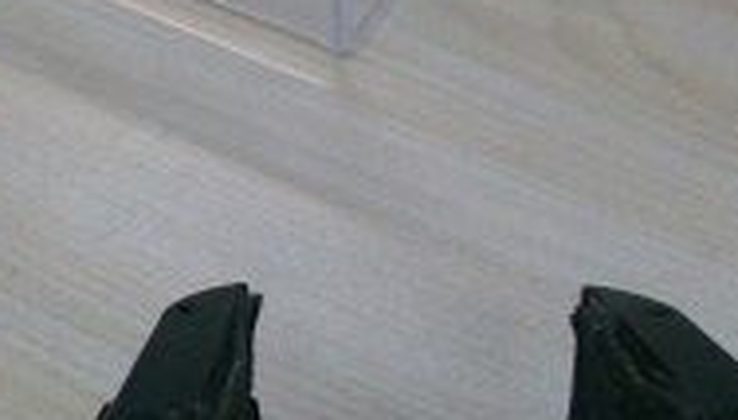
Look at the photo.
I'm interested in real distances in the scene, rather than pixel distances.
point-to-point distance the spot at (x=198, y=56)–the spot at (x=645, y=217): 0.10 metres.
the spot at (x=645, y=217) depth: 0.16 metres.
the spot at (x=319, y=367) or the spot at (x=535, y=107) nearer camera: The spot at (x=319, y=367).
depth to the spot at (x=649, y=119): 0.17 metres.
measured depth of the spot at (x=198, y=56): 0.18 metres.
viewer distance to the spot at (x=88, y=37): 0.18 metres.
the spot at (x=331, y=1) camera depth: 0.17 metres.
